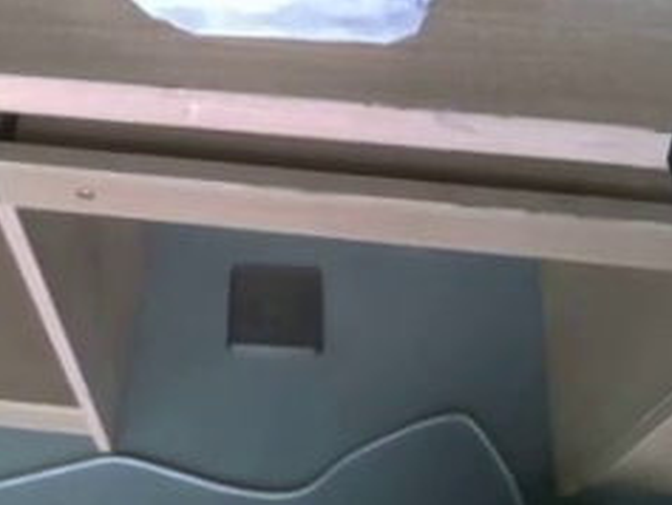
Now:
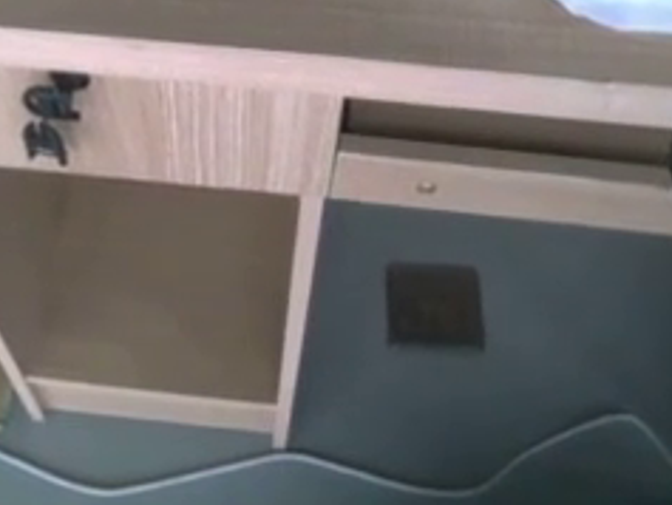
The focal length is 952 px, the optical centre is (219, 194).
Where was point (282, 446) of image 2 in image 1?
[107, 449]
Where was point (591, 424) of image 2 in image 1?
[422, 424]
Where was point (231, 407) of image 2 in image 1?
[32, 410]
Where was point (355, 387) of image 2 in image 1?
[189, 389]
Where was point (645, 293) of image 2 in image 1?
[489, 293]
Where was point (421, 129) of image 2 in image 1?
[73, 134]
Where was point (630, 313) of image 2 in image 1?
[472, 313]
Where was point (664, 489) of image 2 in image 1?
[490, 489]
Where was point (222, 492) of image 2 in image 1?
[47, 495]
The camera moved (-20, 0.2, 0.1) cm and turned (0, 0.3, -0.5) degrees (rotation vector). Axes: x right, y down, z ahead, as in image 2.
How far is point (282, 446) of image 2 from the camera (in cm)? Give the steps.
Match in image 1: (107, 449)
Lens distortion: small
With the camera's turn undone = (107, 449) rotated by (0, -0.3, 0.5) degrees = (100, 448)
Disparity in x = 100 - 282 = -182 px
Pixels from centre = 100 - 219 = -119 px
Depth = (focal length * move right - pixels from centre * move ahead) / disparity = (952 * (-20) - (-119) * 0.1) / (-182) = (-19040 - (-11.9)) / (-182) = -19028.1 / (-182) = 104.5 cm
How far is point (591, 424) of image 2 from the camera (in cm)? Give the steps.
Match in image 1: (422, 424)
Lens distortion: small
With the camera's turn undone = (422, 424) rotated by (0, -0.3, 0.5) degrees = (415, 425)
Disparity in x = 415 - 591 = -176 px
Pixels from centre = 415 - 219 = 196 px
Depth = (focal length * move right - pixels from centre * move ahead) / disparity = (952 * (-20) - 196 * 0.1) / (-176) = (-19040 - 19.6) / (-176) = -19059.6 / (-176) = 108.3 cm
